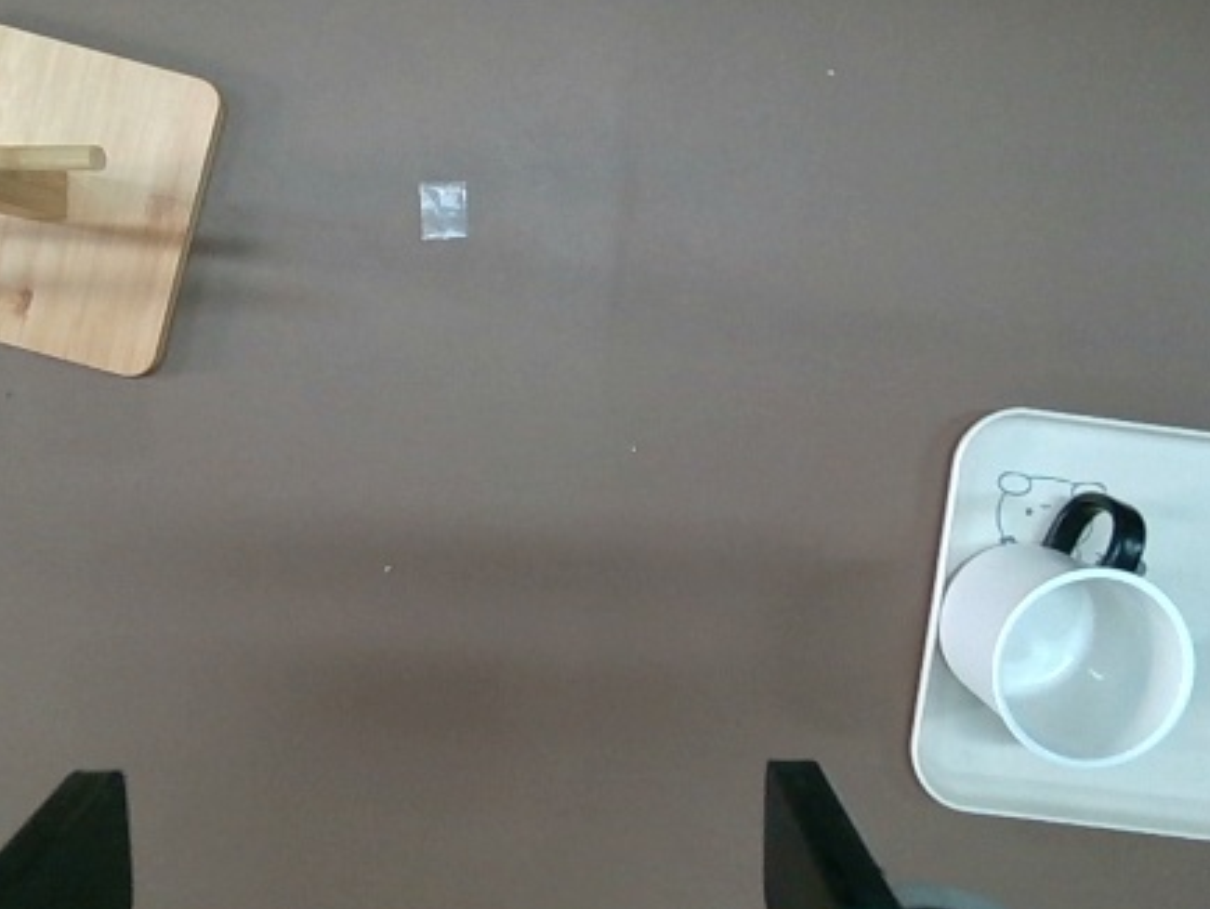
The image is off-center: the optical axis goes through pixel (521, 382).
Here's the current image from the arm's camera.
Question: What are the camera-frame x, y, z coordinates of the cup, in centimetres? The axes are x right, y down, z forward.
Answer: (30.0, 14.4, 57.7)

